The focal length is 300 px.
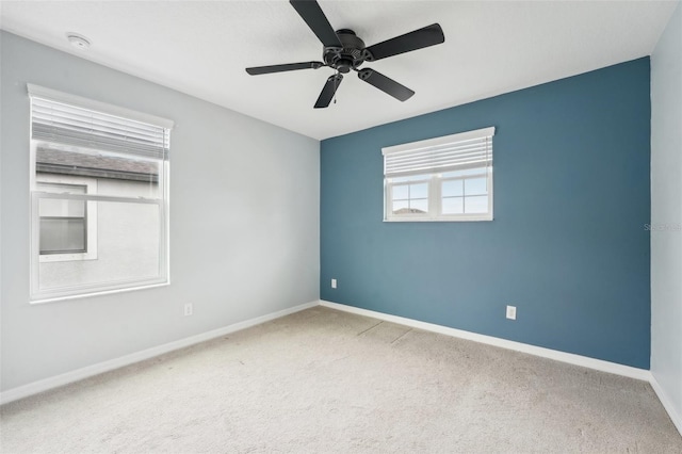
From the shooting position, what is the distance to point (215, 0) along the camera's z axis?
5.69ft

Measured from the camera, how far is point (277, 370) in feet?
8.07

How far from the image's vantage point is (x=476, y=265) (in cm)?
309

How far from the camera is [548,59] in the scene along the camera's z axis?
2.33 metres

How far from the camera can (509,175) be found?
9.52 feet

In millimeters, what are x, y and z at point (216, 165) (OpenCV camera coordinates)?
(-1345, -664, 3203)

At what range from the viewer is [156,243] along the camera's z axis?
283cm

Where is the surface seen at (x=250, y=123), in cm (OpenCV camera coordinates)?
(-108, -125, 355)

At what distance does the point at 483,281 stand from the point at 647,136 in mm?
1729

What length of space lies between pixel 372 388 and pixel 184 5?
2819mm

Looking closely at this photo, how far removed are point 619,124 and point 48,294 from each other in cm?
465

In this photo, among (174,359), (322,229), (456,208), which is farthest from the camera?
(322,229)

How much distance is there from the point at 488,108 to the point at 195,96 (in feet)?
9.82

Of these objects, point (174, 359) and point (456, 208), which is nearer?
point (174, 359)

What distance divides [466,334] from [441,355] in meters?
0.56

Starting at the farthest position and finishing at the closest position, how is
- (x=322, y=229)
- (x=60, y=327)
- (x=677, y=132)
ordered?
(x=322, y=229)
(x=60, y=327)
(x=677, y=132)

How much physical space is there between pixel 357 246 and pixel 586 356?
256 centimetres

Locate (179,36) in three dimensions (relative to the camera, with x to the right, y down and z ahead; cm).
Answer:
(-113, -133, 206)

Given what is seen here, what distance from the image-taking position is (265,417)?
1.86 meters

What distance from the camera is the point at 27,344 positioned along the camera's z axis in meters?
2.08

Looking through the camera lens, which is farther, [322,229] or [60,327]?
[322,229]

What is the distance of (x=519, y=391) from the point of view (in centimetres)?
214

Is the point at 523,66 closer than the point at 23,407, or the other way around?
the point at 23,407
